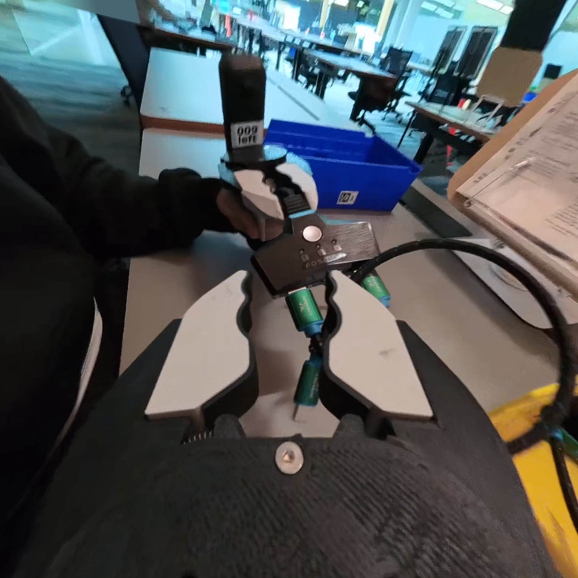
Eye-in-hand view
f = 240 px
1. From the camera, how far is the switch at pixel column 315, row 253?
Options: 21.2 inches | 7.0 inches | 14.6 inches | 10.1 inches
7.0 inches
2. From the camera, how far is the blue bin at pixel column 343, row 162?
Options: 10.8 inches | 17.3 inches
17.3 inches
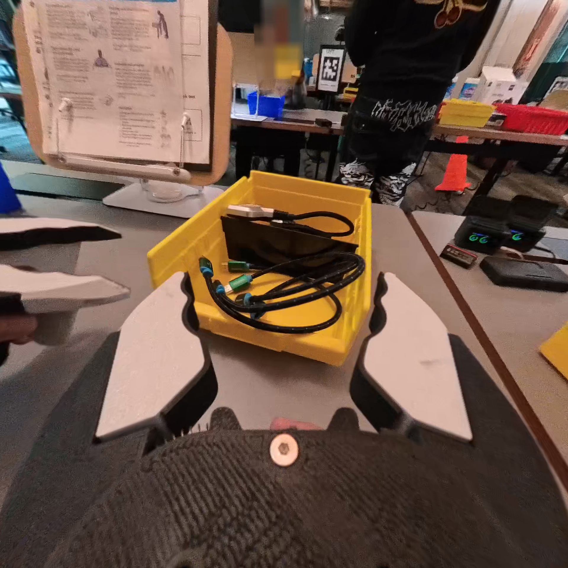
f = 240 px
3. From the camera, how far is the yellow bin at pixel column 276, row 344?
Options: 19.6 inches | 9.5 inches | 4.6 inches
9.5 inches
4. From the camera, how far is the spot at pixel column 523, row 125?
Options: 77.2 inches | 54.9 inches
54.9 inches
